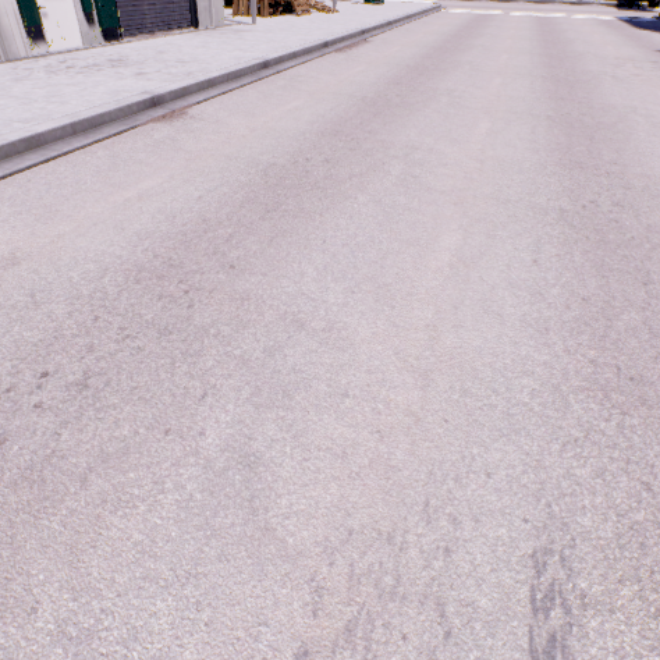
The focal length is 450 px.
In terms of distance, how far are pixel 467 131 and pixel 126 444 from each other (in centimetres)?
797

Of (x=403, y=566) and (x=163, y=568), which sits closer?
(x=163, y=568)

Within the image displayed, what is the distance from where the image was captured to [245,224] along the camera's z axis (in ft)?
15.8

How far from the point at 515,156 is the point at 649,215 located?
2.23 m

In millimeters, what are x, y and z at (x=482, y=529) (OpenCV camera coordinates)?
(749, 998, 2282)

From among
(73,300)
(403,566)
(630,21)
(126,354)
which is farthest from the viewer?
(630,21)

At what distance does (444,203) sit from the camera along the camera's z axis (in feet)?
18.3

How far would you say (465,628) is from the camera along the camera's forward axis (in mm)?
1918

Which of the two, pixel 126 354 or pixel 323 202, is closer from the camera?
pixel 126 354

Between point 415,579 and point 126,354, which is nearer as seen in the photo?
point 415,579

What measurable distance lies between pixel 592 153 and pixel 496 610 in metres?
7.60

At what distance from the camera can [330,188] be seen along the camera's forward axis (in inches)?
227

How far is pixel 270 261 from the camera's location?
423cm

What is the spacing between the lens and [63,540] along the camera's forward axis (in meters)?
2.00

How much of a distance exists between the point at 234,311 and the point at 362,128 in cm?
583

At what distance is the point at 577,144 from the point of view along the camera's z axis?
26.0ft

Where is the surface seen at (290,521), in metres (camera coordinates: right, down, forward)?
(-0.21, 0.96, 2.21)

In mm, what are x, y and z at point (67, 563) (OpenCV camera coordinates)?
(-1217, 1080, 1928)

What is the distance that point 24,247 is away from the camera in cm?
412

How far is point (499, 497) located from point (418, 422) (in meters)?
0.60

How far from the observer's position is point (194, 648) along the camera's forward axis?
1.74m

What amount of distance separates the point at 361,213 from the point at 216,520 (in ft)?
12.8

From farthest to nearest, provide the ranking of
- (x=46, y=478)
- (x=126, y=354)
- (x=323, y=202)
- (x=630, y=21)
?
(x=630, y=21)
(x=323, y=202)
(x=126, y=354)
(x=46, y=478)
